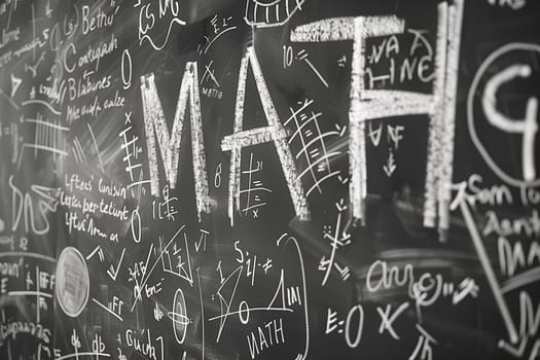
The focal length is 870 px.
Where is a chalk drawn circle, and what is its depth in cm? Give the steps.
Pixel: (72, 282)
Edges: (70, 247), (73, 317)
Size in the image = √((73 − 70)² + (317 − 247)²) = 70 px
Actual size ≈ 13.2 cm
Distance = focal length × actual size / size in the image = 870 × 13.2 / 70 = 164.1 cm
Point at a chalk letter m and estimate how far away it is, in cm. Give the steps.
Pixel: (176, 134)
Edges: (151, 74), (199, 214)
Size in the image = √((199 − 151)² + (214 − 74)²) = 148 px
Actual size ≈ 23.4 cm
Distance = focal length × actual size / size in the image = 870 × 23.4 / 148 = 137.6 cm
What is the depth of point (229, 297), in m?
1.28
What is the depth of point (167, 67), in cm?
140.3
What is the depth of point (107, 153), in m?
1.54
